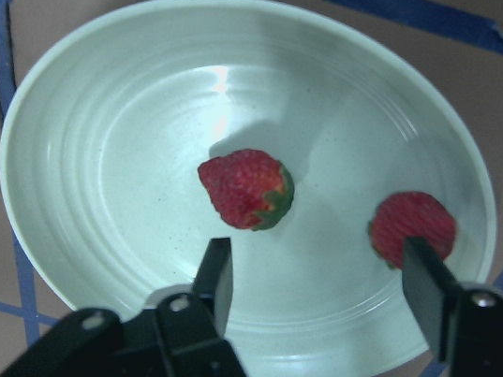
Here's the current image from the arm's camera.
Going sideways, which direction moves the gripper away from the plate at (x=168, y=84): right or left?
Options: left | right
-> right
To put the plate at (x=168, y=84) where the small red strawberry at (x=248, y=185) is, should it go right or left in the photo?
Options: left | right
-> right
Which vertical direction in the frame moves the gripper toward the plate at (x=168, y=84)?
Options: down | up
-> up
